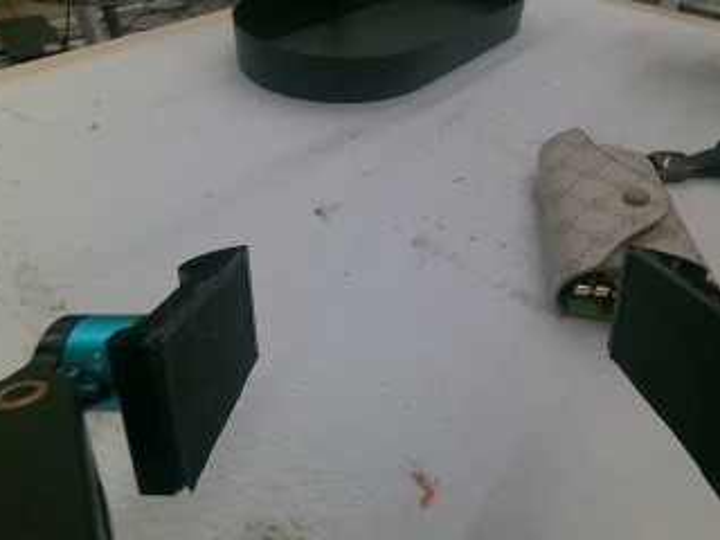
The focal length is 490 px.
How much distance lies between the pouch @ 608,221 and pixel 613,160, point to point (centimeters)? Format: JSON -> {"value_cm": 5.0}
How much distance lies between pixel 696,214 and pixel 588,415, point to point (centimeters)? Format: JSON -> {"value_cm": 15.5}
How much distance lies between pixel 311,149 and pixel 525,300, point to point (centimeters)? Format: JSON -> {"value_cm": 15.1}
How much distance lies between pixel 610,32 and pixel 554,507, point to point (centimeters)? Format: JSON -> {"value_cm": 48.7}
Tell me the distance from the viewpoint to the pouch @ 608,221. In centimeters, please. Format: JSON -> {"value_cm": 19.3}
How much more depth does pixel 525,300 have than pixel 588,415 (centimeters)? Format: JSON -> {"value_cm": 3.8}
